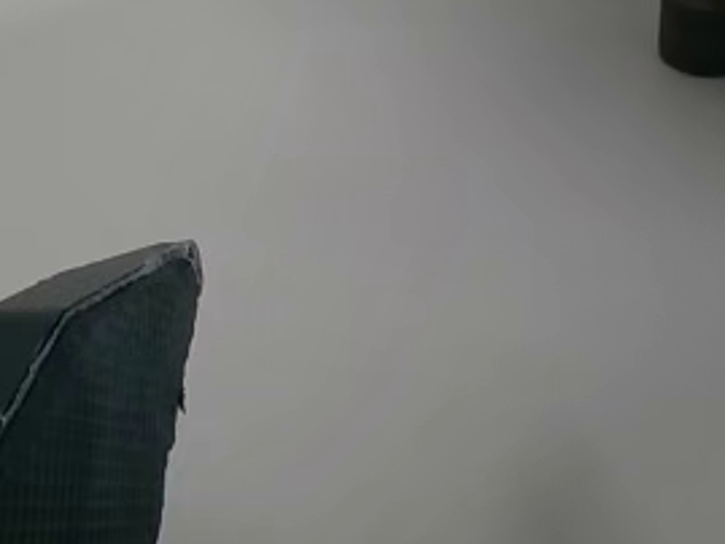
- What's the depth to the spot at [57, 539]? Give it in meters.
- Estimated at 0.073 m.
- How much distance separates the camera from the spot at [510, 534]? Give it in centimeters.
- 15.9 cm.
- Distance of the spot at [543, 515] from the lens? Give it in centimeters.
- Maybe 16.1 cm.
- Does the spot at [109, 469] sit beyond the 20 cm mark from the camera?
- no
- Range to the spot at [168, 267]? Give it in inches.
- Depth: 3.7 in.
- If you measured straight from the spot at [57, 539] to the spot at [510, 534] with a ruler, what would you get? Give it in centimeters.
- ~9.8 cm
